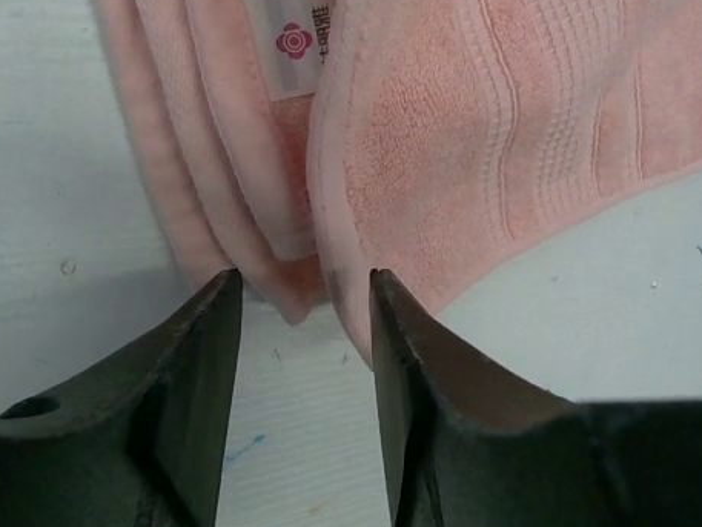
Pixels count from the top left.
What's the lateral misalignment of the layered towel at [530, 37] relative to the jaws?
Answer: Approximately 0.067 metres right.
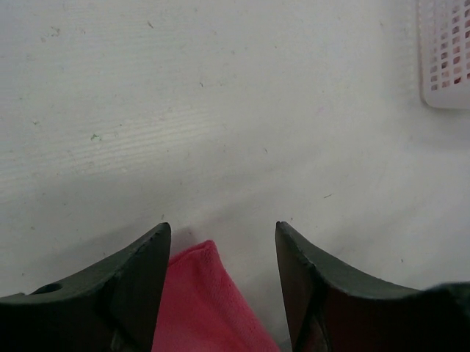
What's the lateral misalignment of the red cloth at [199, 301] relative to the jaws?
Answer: Approximately 0.021 metres left.
